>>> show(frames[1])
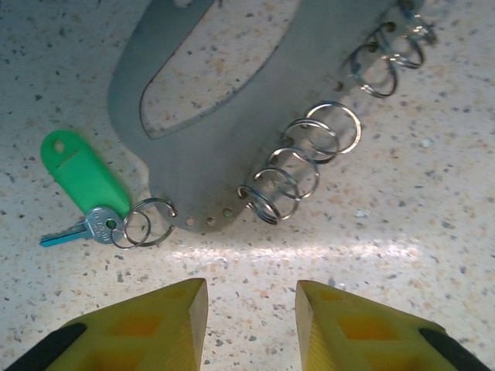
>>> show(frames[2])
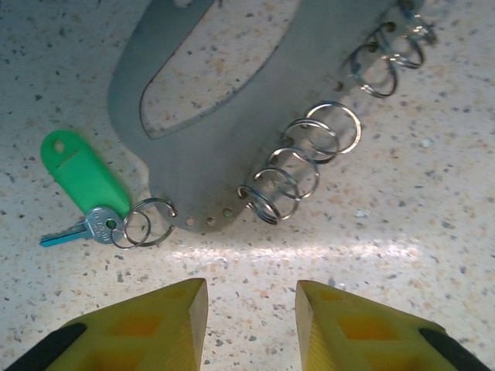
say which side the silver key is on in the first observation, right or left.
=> left
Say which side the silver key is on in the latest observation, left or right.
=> left
